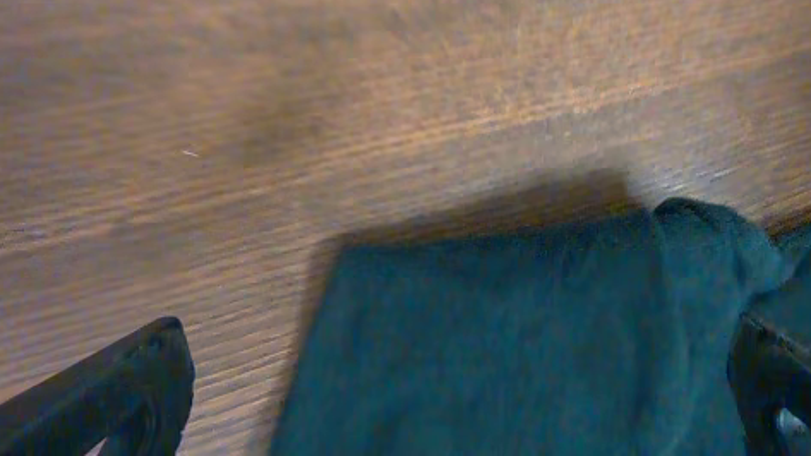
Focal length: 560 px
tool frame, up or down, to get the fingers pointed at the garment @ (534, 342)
Shift down.
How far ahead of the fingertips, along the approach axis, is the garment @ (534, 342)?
Estimated 4.5 cm.
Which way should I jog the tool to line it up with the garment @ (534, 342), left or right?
Easy: right.
